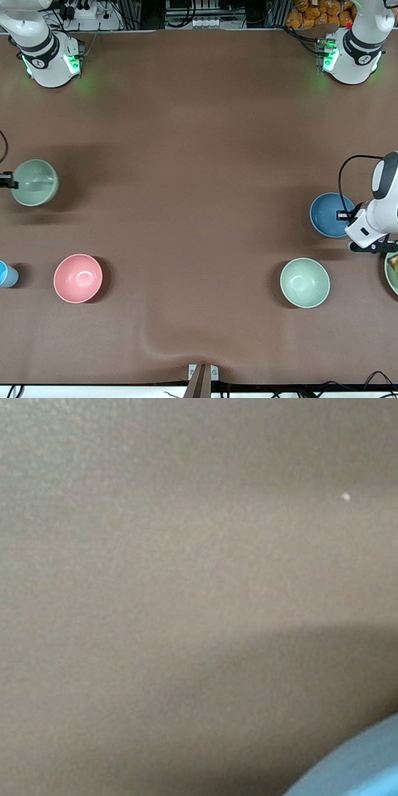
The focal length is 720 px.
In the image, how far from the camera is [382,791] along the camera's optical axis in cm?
10.6

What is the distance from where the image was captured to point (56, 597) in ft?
0.512

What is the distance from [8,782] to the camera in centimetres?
17.1

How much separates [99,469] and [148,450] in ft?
0.035

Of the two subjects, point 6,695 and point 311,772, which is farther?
point 6,695

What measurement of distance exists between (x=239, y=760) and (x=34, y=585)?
5.8 centimetres

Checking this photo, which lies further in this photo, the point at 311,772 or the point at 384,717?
the point at 384,717

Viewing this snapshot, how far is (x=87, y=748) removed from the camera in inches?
6.52

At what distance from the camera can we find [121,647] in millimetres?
157

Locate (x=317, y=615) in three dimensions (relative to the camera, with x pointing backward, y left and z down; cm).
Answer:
(-14.9, -2.5, 0.4)

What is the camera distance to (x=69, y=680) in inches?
6.35

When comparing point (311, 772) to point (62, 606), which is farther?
point (62, 606)

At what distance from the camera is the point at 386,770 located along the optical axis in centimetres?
10.6

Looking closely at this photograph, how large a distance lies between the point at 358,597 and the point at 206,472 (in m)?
0.039

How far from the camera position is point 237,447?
14.2 centimetres

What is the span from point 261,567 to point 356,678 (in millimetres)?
31

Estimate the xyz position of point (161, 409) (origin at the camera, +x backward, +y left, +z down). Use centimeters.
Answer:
(-14.3, 0.6, -3.5)

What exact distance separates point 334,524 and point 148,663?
0.162 ft

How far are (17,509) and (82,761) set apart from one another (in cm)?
5.8

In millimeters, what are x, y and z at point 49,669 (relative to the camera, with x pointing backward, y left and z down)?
(-161, 32, 16)

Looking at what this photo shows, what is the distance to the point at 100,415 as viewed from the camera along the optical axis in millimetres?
144
